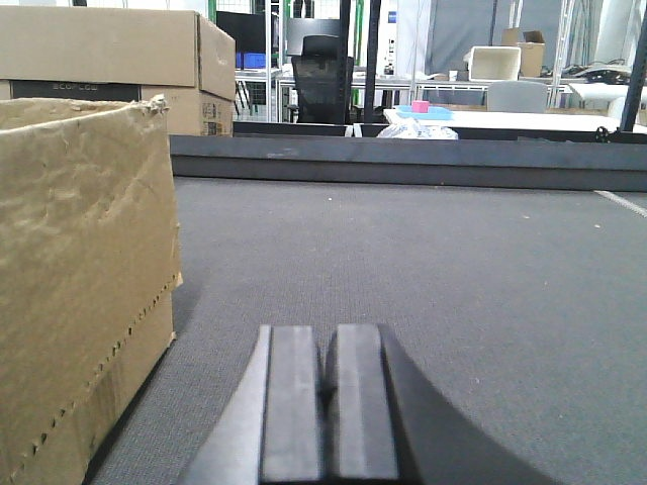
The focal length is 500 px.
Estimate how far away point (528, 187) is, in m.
0.951
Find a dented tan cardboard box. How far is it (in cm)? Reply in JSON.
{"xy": [81, 262], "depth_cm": 25.5}
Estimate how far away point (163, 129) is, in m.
0.363
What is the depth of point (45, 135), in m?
0.225
